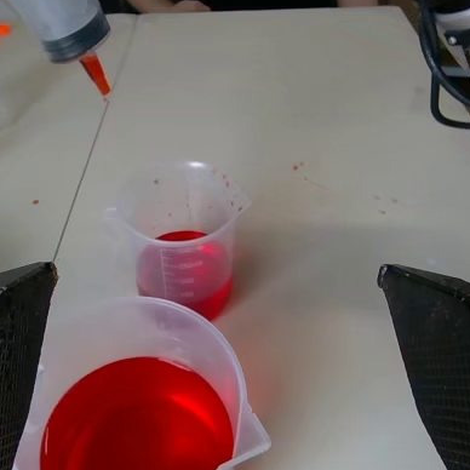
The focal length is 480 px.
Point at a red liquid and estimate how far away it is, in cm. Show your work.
Pixel: (194, 281)
Edges: (137, 280), (231, 280)
Size in pixels = 231 − 137 = 94 px
True size ≈ 6.2 cm
Depth = focal length × true size ÷ size in pixels = 480 × 6.2 ÷ 94 = 31.7 cm
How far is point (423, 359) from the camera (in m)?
0.085
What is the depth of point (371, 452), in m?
0.261
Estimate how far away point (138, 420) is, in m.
0.260
